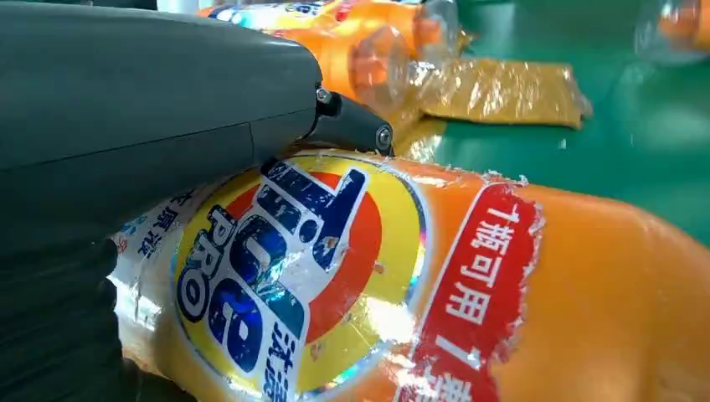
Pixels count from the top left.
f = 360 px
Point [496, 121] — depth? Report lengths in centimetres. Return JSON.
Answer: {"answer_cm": 26.2}
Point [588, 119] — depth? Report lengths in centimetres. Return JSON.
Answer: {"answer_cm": 25.4}
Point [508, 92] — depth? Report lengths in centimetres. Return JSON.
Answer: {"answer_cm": 28.3}
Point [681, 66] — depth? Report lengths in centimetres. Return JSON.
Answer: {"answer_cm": 30.0}
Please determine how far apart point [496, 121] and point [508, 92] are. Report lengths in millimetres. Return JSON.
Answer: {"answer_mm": 39}
